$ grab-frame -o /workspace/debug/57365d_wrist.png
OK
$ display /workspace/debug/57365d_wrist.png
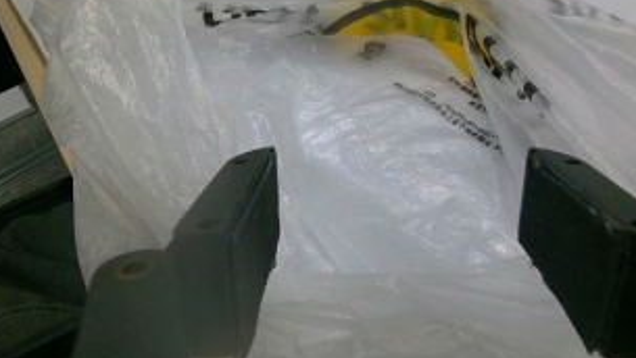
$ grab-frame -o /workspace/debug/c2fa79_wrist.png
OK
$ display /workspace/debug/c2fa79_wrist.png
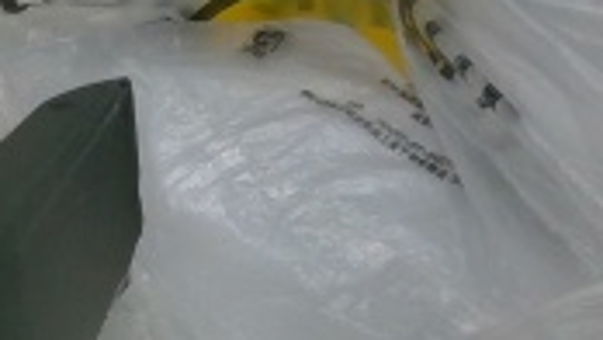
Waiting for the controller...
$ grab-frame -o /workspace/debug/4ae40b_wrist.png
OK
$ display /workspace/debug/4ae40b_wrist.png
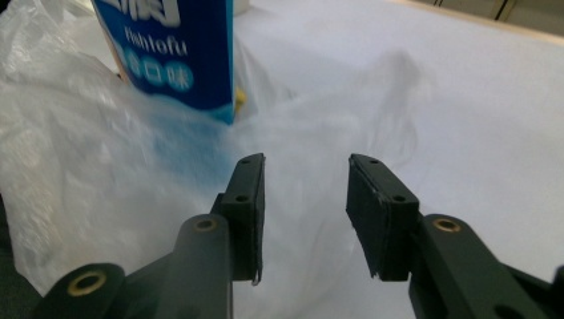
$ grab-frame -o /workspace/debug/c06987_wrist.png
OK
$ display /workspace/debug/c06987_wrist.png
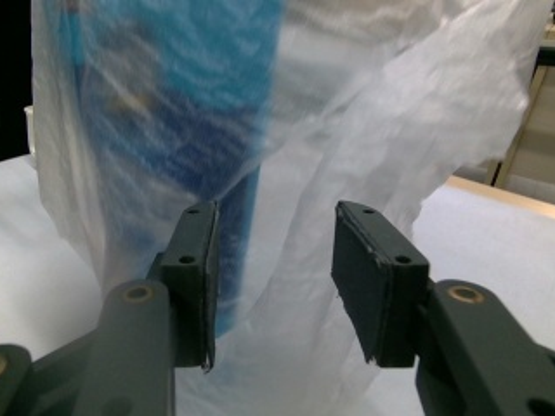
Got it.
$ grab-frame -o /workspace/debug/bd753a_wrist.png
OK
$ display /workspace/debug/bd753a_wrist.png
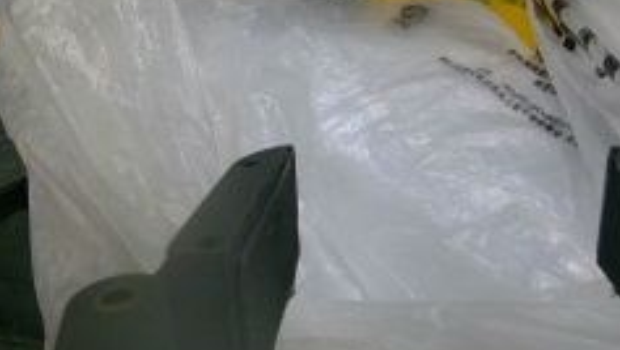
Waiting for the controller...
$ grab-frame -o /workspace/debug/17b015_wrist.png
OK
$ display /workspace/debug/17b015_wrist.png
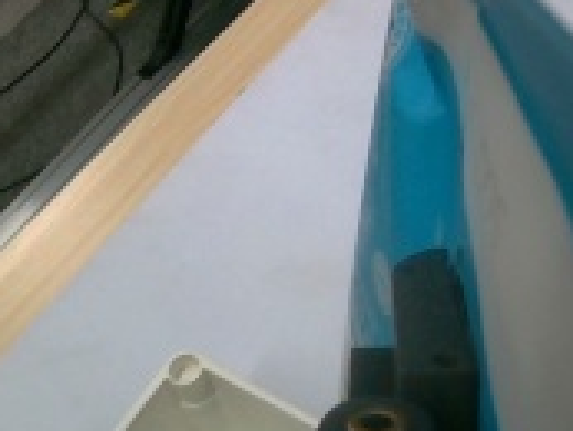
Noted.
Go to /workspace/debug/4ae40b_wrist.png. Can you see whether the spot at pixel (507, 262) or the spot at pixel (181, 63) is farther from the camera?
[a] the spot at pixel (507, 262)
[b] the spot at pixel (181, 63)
[a]

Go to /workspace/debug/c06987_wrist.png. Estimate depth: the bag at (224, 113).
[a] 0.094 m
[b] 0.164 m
[b]

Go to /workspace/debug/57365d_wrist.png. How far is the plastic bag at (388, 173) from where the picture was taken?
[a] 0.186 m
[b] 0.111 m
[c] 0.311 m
[a]

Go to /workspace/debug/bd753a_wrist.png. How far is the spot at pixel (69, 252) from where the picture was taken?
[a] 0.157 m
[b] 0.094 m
[a]

